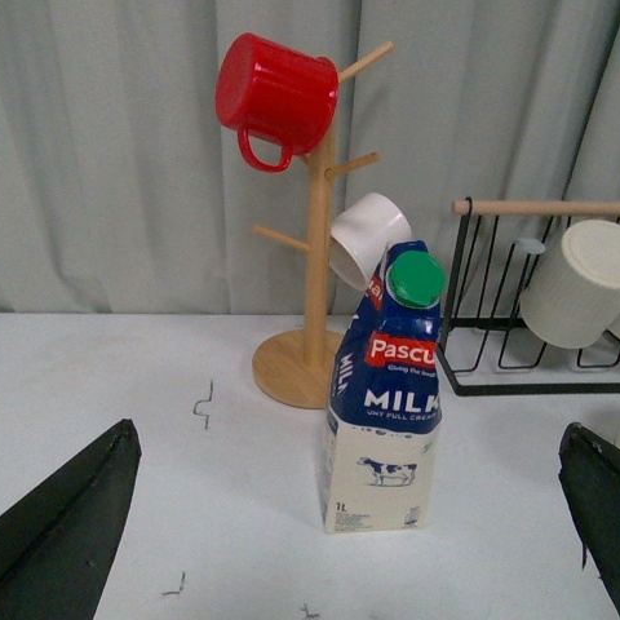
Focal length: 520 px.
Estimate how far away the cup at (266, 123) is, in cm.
35.5
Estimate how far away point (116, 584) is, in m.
0.340
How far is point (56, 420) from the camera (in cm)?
47.3
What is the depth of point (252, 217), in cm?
53.7
